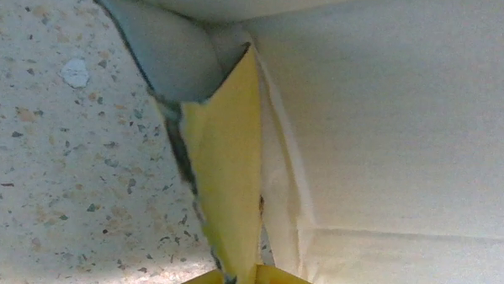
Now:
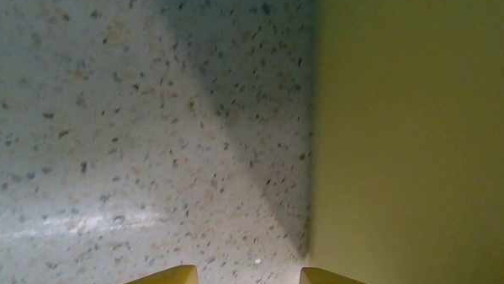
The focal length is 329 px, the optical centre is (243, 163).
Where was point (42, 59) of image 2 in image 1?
[43, 261]
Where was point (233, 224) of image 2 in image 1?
out of view
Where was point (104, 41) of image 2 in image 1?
[104, 232]
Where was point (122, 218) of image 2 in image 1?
out of view
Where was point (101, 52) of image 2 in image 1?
[102, 243]
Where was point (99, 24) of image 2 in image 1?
[98, 217]
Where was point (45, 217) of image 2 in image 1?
out of view
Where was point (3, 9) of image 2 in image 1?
[4, 223]
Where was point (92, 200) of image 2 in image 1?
out of view
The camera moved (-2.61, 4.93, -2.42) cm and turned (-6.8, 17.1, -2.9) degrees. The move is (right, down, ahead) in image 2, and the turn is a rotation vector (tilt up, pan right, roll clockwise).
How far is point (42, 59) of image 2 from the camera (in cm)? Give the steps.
Same point in image 1: (43, 261)
Lens distortion: small
Without the rotation = (43, 261) rotated by (6.8, -17.1, 2.9) degrees = (-123, 225)
Shift in y = 225 − 59 = 166 px
Pixels from centre = 225 − 163 = 62 px
Depth = (focal length × move down − pixels from centre × move ahead) / shift = (329 × 4.93 − 62 × (-2.42)) / 166 = (1621.97 − (-150.04)) / 166 = 1772.01 / 166 = 10.7 cm
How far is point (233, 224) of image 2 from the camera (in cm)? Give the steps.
Same point in image 1: out of view, so can't triangulate
Depth ≈ 16.5 cm
